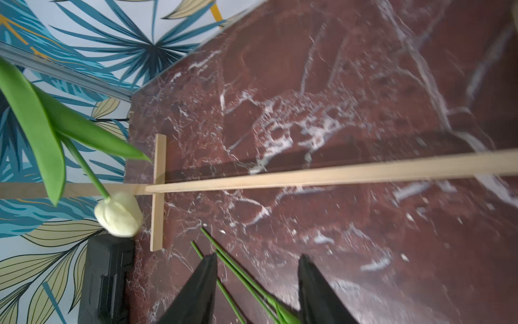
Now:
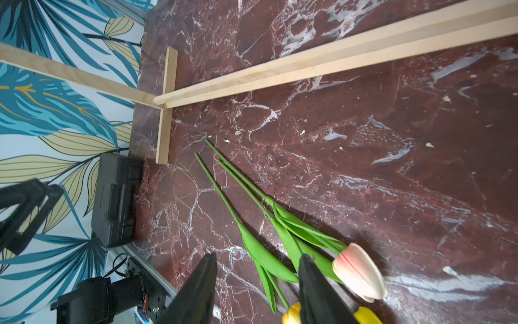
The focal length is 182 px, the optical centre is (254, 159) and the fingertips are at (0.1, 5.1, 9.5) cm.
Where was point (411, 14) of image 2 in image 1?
[367, 141]
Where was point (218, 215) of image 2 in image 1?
[220, 311]
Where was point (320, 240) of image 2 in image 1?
out of view
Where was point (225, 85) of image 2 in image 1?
[217, 187]
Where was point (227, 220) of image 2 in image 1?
[231, 317]
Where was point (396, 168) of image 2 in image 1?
[381, 276]
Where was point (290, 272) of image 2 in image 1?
out of view
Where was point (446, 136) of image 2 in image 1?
[416, 251]
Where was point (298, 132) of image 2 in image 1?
[290, 231]
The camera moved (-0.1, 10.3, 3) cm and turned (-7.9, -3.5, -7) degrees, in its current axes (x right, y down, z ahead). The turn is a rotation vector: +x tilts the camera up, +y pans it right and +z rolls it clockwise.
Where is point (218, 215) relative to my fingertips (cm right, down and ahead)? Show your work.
Match in image 1: (220, 311)
Lens distortion: small, but non-square pixels can throw off triangulation
Estimated depth ≈ 32.9 cm
Right of the camera ≈ -6.5 cm
Down from the camera ≈ 9.5 cm
Offset = (right, down, depth) - fingertips = (-6.5, 9.5, 32.9) - (0.1, 5.1, 9.5) = (-6.6, 4.4, 23.4) cm
Is that point where the fingertips would close? no
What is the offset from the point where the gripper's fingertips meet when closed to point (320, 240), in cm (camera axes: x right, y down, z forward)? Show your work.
Match in image 1: out of view, so can't triangulate
Estimated depth ≈ 20.5 cm
Right of the camera ≈ 7.5 cm
Down from the camera ≈ 8.5 cm
Offset = (right, down, depth) - fingertips = (7.5, 8.5, 20.5) - (0.1, 5.1, 9.5) = (7.4, 3.4, 11.0) cm
Is that point where the fingertips would close? no
